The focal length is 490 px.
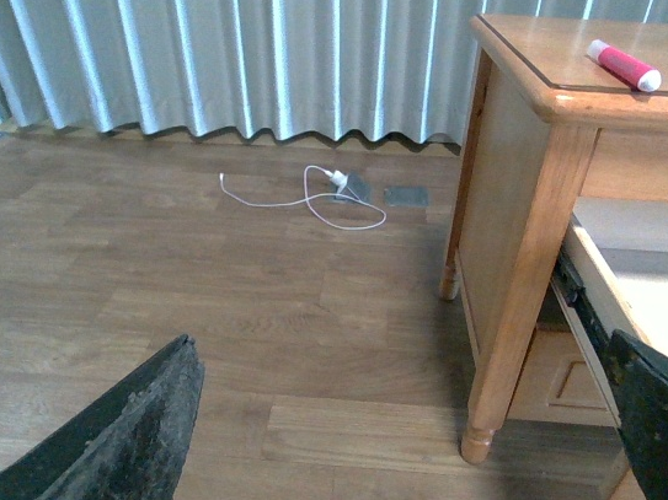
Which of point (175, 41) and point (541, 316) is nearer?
point (541, 316)

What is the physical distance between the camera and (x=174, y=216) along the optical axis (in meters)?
1.221

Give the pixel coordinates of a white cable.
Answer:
(313, 200)

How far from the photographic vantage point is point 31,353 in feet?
2.739

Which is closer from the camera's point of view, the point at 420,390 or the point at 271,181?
the point at 420,390

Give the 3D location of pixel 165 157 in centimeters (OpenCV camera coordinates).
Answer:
(-51.7, -28.4, 152.6)

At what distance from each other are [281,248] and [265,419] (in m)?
0.467

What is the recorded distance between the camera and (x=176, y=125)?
1644 millimetres

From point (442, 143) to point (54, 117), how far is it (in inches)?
49.76

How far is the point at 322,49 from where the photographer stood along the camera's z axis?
4.822 feet

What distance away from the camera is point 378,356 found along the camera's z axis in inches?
33.11

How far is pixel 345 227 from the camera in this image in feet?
3.956

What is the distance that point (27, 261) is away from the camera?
3.448 ft

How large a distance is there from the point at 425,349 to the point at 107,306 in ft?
1.966

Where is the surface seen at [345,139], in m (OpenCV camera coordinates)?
(0.040, -0.380, 1.694)

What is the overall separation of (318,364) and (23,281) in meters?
0.630

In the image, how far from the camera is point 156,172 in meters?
1.438

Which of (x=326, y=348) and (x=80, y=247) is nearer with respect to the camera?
(x=326, y=348)
